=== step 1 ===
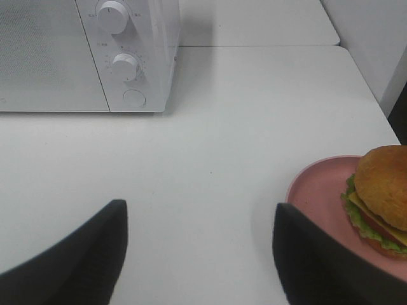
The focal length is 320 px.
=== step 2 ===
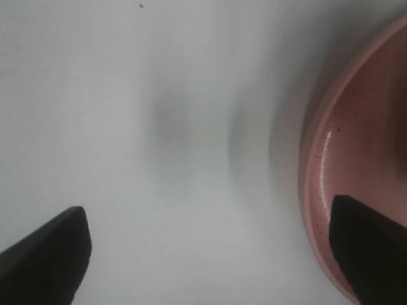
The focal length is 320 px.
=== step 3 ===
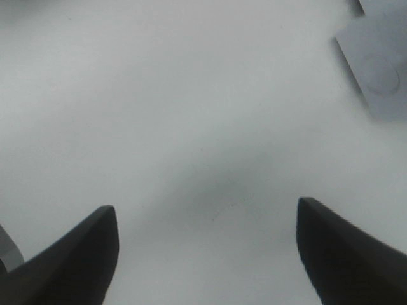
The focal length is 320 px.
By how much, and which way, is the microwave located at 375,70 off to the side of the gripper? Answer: right by 5.1 in
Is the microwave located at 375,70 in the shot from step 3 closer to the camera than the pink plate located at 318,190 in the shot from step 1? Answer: yes
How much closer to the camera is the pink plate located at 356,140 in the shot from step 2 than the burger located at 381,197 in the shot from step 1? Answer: 4.2 in
